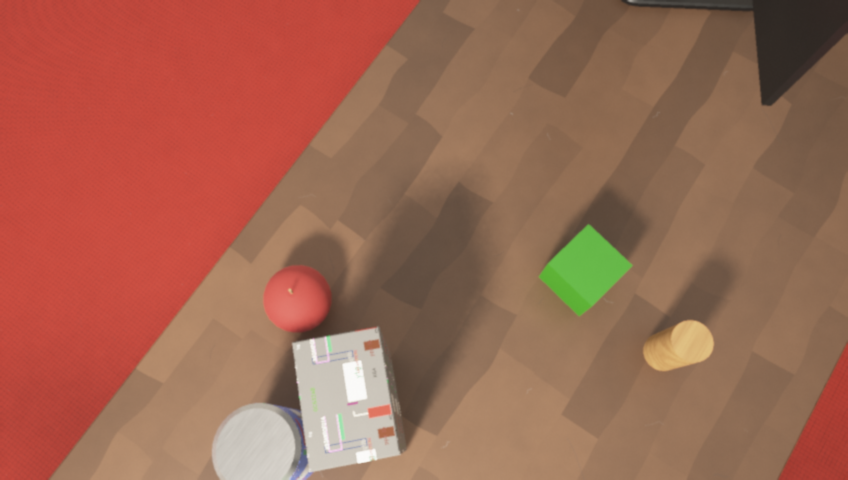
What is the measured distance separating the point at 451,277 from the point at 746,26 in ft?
1.378

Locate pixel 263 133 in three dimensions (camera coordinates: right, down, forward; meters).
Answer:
(-0.402, -0.267, 1.732)

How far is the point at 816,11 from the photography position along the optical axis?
0.485 m

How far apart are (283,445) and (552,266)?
27.3 cm

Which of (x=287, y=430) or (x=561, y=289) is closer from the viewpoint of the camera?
(x=287, y=430)

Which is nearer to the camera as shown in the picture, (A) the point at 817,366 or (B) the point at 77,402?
(A) the point at 817,366

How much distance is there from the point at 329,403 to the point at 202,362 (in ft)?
0.722

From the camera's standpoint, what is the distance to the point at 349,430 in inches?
18.56

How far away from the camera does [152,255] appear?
64.86 inches

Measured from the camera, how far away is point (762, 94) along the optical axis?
22.10 inches

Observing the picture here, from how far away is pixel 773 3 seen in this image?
550 mm

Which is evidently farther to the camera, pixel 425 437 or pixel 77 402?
pixel 77 402

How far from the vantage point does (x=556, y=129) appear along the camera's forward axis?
0.708m

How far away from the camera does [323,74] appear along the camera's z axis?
1.777 m

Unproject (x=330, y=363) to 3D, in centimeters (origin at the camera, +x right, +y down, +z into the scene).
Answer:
(-6.5, 8.6, 48.4)

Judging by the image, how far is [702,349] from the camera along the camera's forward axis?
57.1 cm

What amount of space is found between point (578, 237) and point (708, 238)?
0.490 feet
